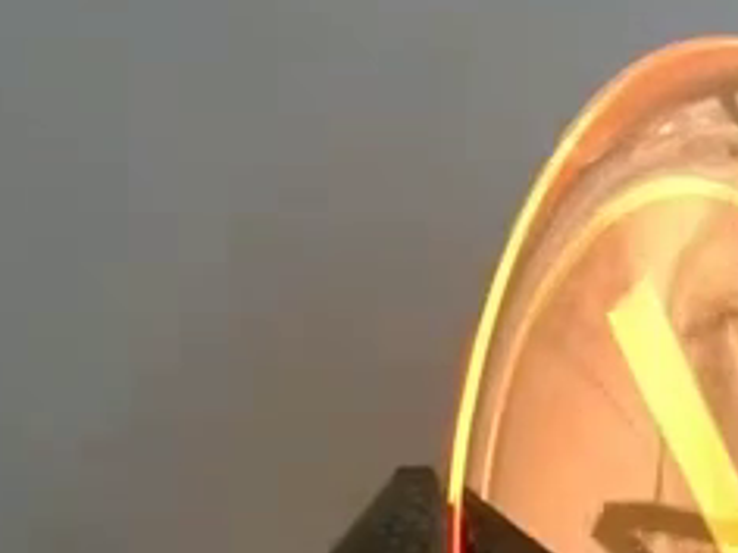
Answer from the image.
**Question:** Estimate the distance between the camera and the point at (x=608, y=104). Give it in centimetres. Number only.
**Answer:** 14.0

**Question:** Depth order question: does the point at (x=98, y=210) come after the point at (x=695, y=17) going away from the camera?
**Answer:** no

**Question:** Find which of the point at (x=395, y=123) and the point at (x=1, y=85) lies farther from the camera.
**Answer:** point at (x=395, y=123)

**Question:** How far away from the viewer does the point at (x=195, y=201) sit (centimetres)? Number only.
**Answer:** 16.6

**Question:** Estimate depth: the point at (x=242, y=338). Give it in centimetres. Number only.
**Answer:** 16.5

